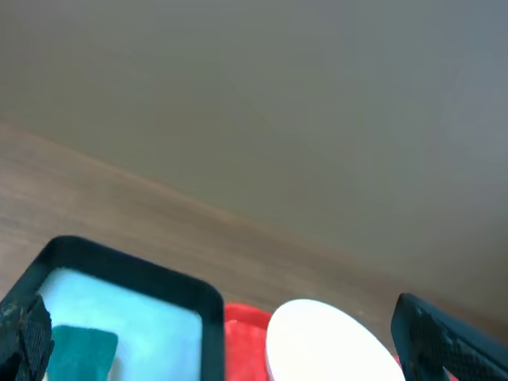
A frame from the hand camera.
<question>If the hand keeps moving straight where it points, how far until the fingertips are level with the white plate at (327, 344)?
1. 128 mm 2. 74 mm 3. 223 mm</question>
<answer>3. 223 mm</answer>
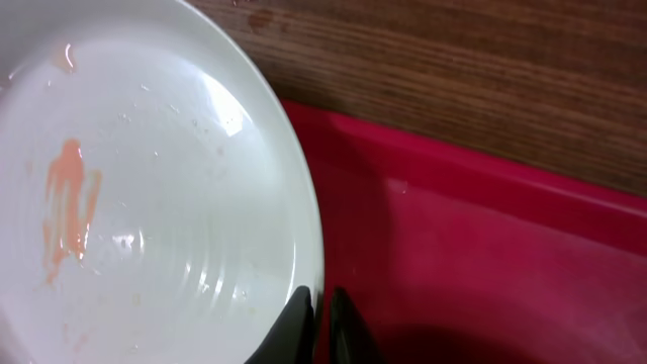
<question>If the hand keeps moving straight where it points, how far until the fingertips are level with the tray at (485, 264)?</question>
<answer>19 mm</answer>
